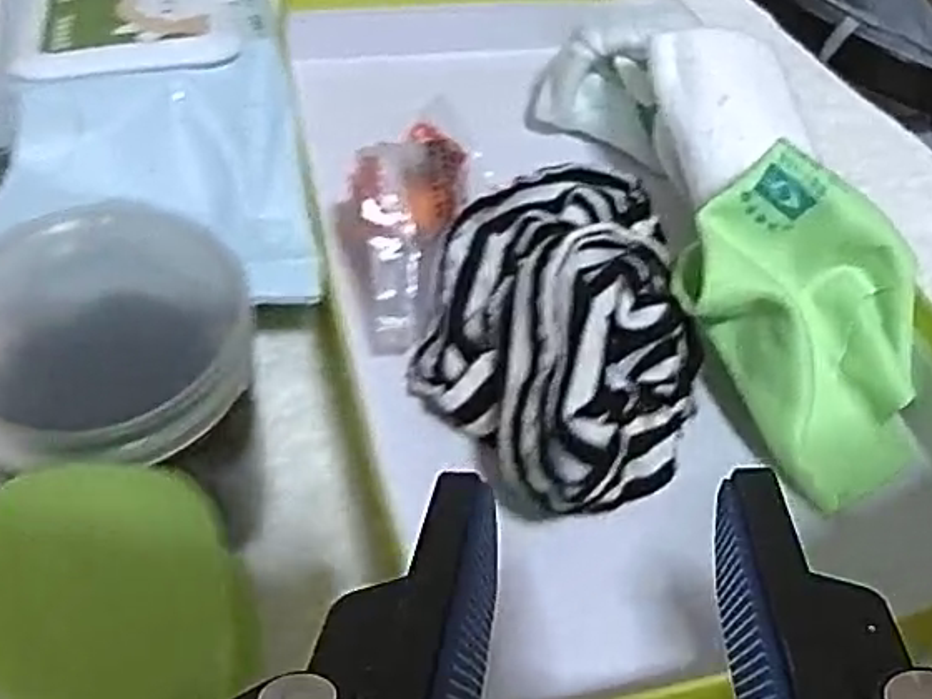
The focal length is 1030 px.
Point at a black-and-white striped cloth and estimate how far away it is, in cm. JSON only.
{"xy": [560, 355], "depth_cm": 22.6}
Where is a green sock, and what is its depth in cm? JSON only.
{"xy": [799, 287], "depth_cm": 25.9}
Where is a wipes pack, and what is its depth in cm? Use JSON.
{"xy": [143, 70], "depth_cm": 23.9}
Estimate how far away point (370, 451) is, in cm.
21.4
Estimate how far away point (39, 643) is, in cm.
13.3
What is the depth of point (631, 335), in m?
0.24
